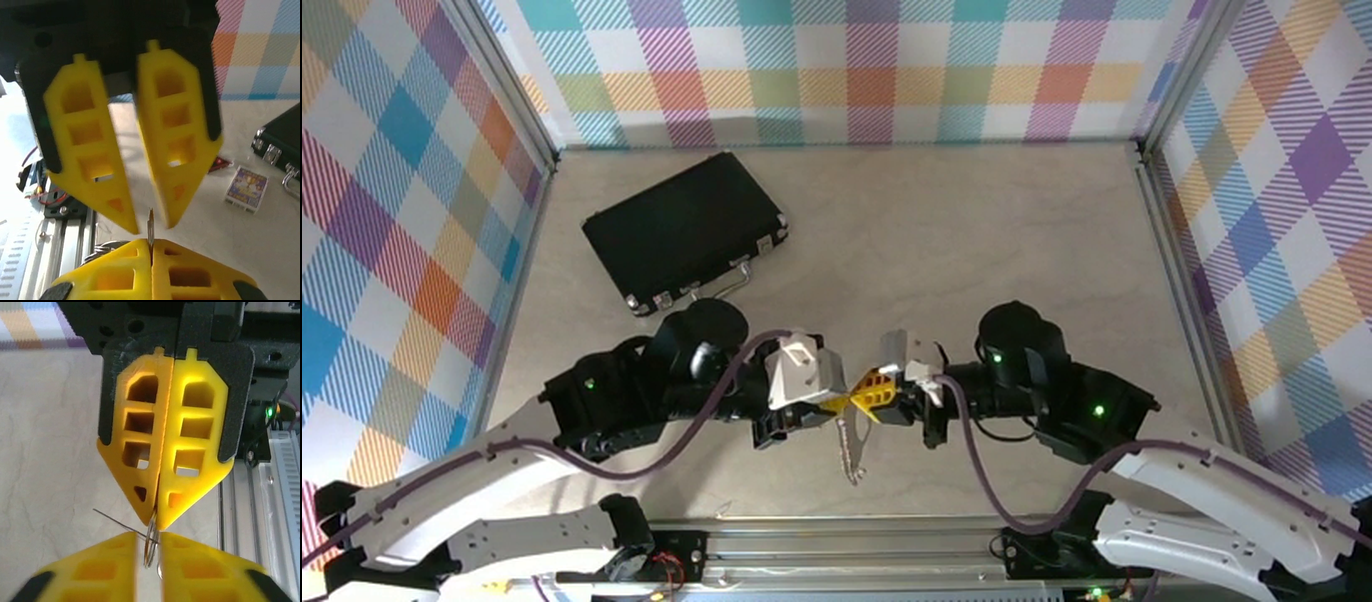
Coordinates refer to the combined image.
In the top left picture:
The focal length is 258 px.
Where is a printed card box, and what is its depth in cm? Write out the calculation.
Location: (247, 187)
Opposite edges: (231, 182), (263, 196)
Size in pixels = sqrt((263 - 231)**2 + (196 - 182)**2) = 35 px
Real size ~ 6.0 cm
Distance = focal length * real size / size in pixels = 258 * 6.0 / 35 = 44.2 cm
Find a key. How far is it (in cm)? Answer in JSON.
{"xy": [220, 164], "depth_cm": 52.5}
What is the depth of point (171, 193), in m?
0.094
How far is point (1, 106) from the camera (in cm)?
66.1
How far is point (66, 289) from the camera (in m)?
0.061
